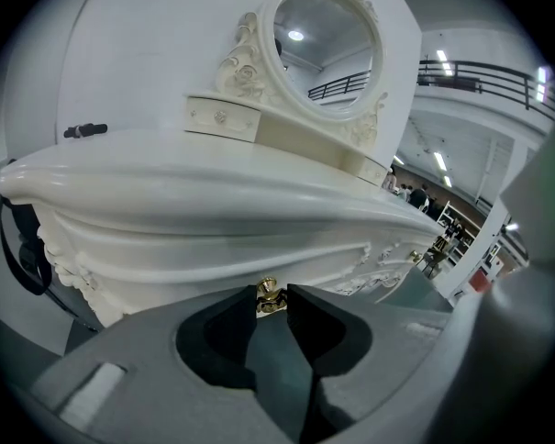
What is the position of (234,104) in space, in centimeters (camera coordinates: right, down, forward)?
(-9.2, -25.3, 23.4)

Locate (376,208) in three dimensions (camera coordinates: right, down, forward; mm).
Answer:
(90, -12, 110)

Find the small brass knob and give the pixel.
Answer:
(270, 295)

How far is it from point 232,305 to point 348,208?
0.308 feet

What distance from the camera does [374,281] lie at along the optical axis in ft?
0.951

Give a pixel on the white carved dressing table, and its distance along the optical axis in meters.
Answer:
(213, 183), 0.049 meters

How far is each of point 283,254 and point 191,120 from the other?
0.336 meters

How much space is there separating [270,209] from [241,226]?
0.016 meters

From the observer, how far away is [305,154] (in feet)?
1.385

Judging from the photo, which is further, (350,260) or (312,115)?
(312,115)

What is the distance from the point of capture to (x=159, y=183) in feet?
0.134

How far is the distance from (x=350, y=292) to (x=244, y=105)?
471 mm

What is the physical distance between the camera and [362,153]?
1.318 ft

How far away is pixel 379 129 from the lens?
0.482 m

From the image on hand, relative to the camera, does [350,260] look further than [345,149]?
No

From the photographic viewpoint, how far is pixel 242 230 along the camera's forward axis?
88 mm

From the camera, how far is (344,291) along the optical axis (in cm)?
24.8

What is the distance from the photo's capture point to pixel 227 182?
52 mm

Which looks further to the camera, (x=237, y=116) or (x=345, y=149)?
(x=345, y=149)
